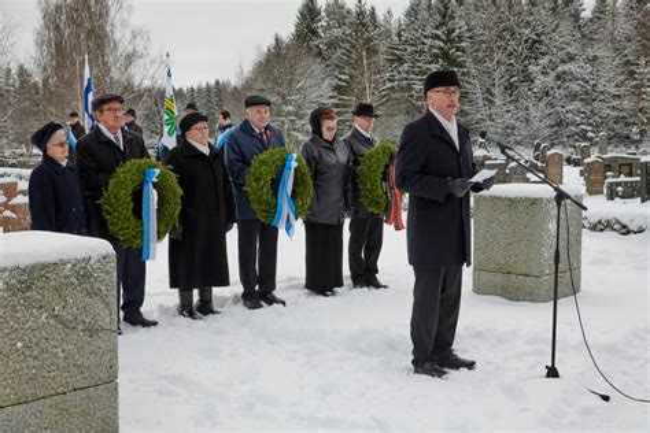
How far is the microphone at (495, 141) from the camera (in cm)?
452.9
